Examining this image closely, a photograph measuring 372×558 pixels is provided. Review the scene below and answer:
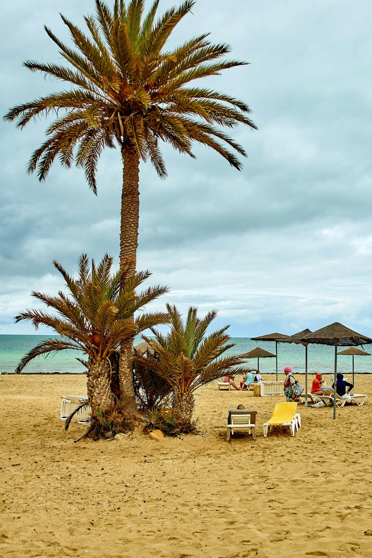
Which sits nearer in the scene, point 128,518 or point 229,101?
point 128,518

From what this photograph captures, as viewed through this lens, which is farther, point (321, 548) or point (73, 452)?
point (73, 452)

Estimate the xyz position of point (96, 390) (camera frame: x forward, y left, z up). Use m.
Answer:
(9.55, 1.99, -2.49)

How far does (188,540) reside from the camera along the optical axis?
4458 mm

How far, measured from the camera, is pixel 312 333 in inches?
488

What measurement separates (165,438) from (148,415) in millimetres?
875

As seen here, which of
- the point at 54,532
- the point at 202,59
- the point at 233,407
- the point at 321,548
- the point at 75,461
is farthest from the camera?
the point at 233,407

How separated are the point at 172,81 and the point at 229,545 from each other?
965 centimetres

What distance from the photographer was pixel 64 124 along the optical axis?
10.8 m

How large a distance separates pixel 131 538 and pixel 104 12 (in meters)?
10.0

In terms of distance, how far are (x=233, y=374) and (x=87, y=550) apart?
6.29m

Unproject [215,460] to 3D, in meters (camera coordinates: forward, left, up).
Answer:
(7.79, -0.53, -3.30)

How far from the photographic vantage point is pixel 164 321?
395 inches

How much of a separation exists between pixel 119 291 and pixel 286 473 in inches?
221

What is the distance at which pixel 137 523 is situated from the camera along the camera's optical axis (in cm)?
501

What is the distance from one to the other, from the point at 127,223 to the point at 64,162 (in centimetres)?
272

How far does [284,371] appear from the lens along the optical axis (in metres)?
12.3

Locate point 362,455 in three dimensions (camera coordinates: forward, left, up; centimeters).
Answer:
(731, -305, -304)

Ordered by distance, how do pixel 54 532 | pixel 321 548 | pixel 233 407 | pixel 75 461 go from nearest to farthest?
pixel 321 548, pixel 54 532, pixel 75 461, pixel 233 407

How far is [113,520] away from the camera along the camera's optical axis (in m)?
5.14

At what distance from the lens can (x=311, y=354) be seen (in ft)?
247

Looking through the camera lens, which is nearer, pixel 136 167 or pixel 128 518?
pixel 128 518

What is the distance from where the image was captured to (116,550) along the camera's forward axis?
4.30 meters
